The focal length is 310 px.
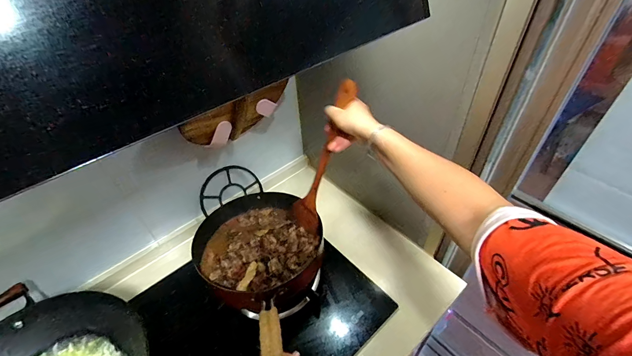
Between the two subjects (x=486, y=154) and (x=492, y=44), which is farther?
(x=486, y=154)

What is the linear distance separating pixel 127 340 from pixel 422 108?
71.3cm

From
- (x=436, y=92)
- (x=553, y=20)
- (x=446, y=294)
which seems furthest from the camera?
(x=446, y=294)

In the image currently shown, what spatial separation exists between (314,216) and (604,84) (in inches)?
22.75

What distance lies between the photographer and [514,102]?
48.9 cm

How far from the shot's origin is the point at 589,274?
0.766ft

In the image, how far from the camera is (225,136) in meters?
0.72

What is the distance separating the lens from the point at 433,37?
1.602ft

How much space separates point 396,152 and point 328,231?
38.1 cm

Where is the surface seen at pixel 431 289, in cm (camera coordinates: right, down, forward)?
(26.2, 25.3, 69.4)

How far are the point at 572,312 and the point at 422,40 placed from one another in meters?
0.43

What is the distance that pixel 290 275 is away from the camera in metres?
0.63

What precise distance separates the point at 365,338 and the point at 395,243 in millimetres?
244

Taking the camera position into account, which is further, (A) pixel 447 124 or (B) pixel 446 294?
(B) pixel 446 294

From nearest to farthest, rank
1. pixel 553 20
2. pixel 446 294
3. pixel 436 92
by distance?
pixel 553 20 < pixel 436 92 < pixel 446 294

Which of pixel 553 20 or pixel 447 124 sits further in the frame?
pixel 447 124

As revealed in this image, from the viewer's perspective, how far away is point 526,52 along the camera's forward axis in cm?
43.4

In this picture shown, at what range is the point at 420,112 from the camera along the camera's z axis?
0.60 meters

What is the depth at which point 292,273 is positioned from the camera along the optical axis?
63.6 centimetres

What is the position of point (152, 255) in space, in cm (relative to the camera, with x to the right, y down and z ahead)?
(-41.8, 19.7, 77.7)

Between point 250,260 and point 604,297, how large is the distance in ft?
1.82

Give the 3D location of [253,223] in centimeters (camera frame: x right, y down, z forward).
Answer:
(-15.6, 11.2, 76.0)

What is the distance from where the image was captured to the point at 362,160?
0.86 m
